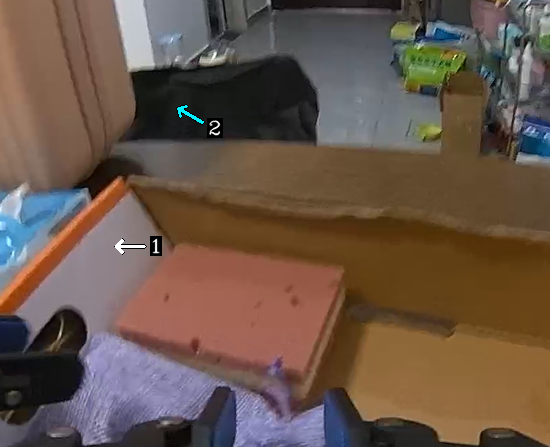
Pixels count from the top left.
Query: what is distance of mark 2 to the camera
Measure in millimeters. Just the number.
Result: 1075
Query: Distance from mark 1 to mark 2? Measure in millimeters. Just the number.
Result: 856
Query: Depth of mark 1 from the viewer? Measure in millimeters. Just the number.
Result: 271
